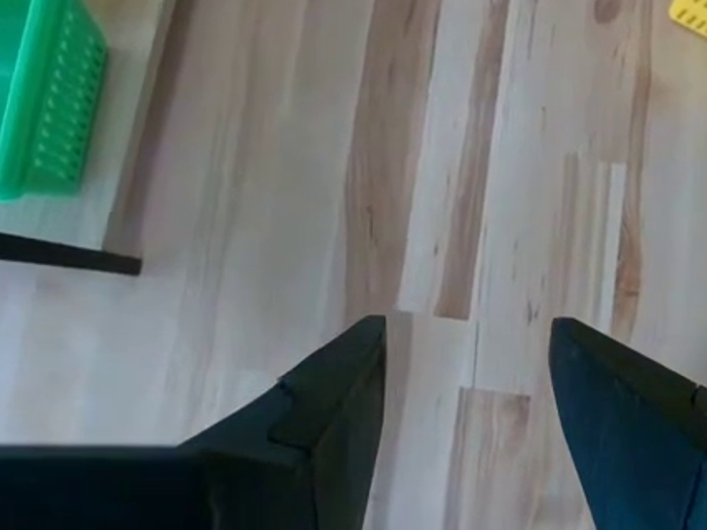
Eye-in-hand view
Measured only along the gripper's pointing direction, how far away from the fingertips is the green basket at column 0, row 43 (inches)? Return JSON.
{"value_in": 8.4}
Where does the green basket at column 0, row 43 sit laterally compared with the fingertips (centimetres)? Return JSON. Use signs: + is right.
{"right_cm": -24.6}
